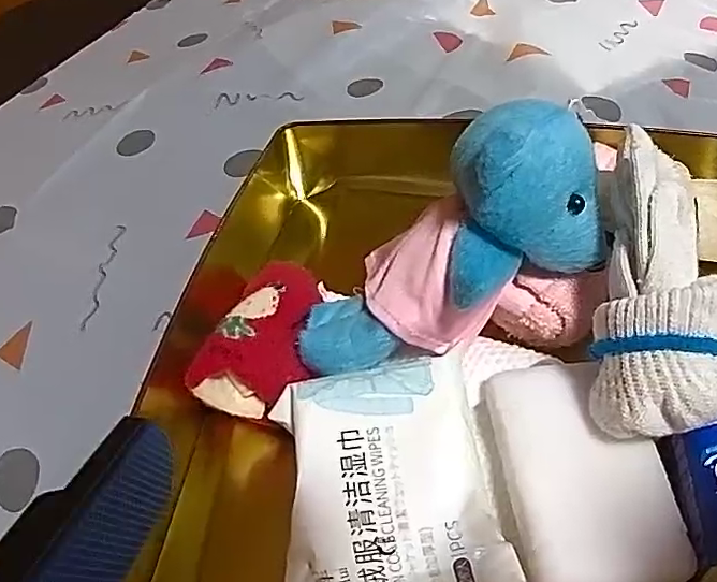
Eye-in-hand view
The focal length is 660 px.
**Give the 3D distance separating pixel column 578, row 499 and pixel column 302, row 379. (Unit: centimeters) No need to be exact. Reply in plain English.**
Pixel column 578, row 499 and pixel column 302, row 379 sit about 12 cm from each other.

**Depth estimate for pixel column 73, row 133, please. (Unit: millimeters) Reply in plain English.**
Pixel column 73, row 133 lies at roughly 496 mm from the camera.

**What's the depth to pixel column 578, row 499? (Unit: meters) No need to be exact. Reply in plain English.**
From the viewpoint of this photo, pixel column 578, row 499 is 0.22 m away.

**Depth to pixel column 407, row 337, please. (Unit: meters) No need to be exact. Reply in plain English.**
The range from the camera to pixel column 407, row 337 is 0.26 m.

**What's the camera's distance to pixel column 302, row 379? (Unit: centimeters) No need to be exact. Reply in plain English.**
The estimated depth of pixel column 302, row 379 from the camera is 27 cm.

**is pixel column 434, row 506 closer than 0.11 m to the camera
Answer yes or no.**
No.

